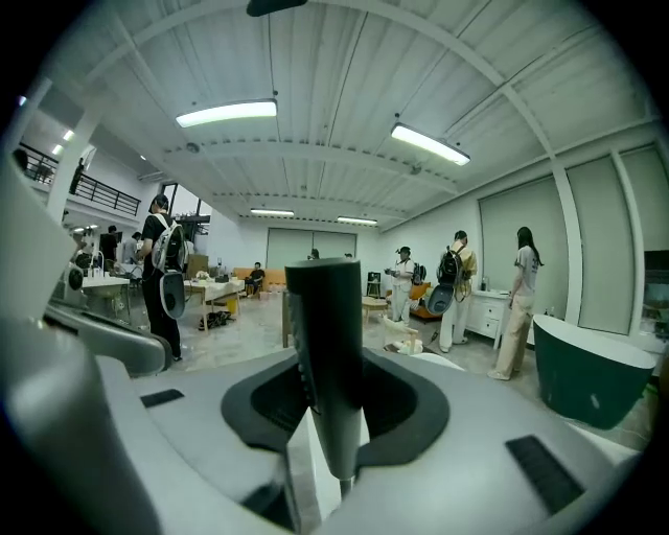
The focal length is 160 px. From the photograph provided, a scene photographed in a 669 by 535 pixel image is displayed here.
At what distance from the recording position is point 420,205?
3884 mm

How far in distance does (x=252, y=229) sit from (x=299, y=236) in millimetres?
1638

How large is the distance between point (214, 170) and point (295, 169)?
1.672m

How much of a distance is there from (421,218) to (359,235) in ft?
6.940

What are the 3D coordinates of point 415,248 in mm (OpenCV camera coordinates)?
(2291, -622, 4328)

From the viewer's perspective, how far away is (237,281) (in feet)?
9.412

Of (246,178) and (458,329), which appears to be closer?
(458,329)

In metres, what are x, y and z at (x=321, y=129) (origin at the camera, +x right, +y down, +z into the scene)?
(-0.210, -1.916, 1.741)

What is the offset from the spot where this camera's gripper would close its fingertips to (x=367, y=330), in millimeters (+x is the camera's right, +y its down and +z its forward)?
(560, 1058, 2636)

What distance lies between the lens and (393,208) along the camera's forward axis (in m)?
4.421

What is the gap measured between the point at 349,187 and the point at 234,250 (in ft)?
13.633

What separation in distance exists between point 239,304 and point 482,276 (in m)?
5.639

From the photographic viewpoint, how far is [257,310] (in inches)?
137.79

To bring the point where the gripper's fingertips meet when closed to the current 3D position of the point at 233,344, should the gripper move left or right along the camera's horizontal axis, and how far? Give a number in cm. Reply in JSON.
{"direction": "left", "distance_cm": 138.9}

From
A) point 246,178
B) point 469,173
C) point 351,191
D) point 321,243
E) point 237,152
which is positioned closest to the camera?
point 237,152

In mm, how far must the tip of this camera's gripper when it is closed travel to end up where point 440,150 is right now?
2477

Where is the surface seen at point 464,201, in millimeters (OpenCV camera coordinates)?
(2750, -1475, 2719)

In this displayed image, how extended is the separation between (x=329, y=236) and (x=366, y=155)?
316.6cm

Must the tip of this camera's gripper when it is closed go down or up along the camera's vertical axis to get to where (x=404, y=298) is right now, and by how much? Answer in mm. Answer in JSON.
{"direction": "down", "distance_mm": 515}

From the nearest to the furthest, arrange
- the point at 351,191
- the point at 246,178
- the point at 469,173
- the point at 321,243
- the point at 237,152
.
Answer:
the point at 237,152 → the point at 469,173 → the point at 246,178 → the point at 351,191 → the point at 321,243

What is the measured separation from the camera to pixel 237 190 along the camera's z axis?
3343 mm

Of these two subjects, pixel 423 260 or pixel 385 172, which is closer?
pixel 385 172

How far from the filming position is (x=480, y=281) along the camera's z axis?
2.387 metres

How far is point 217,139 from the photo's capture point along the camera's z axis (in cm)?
166.2

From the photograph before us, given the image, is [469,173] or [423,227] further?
[423,227]

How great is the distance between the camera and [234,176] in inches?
108.01

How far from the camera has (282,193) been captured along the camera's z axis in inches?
147.27
